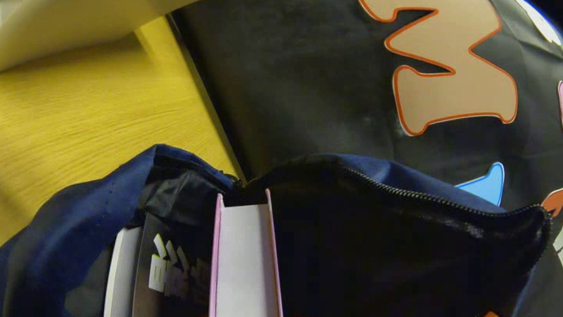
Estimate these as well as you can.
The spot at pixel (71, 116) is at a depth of 14.3 cm.
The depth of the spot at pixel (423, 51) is 32.4 cm.
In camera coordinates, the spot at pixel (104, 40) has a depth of 18.7 cm.
